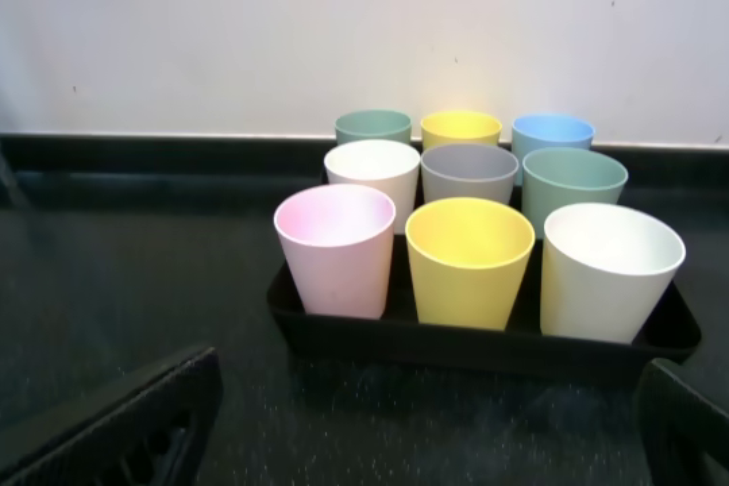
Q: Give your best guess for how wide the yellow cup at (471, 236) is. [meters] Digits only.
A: 0.072
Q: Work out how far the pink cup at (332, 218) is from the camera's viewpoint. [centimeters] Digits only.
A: 34.0
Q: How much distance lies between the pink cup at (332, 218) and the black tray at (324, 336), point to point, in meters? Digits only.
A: 0.097
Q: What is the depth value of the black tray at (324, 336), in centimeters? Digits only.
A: 28.6
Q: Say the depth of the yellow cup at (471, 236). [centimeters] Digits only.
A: 32.4
